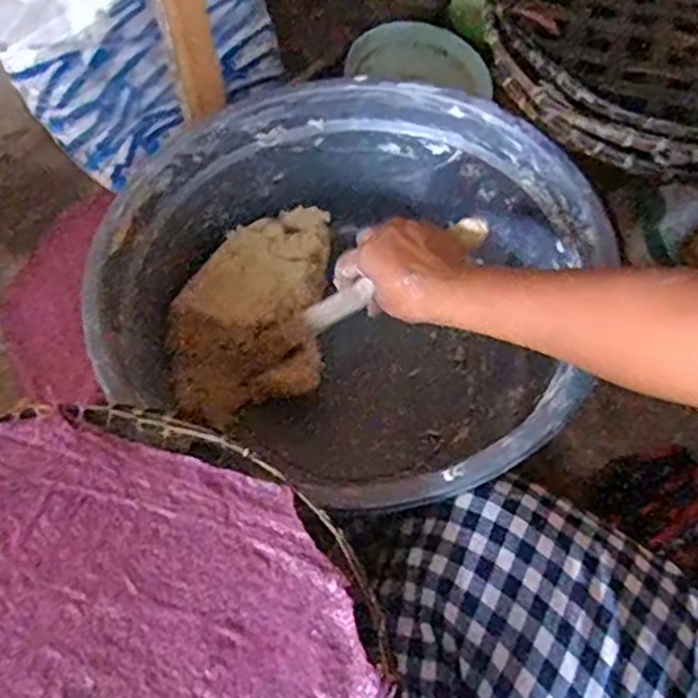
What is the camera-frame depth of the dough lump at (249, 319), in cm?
70.6
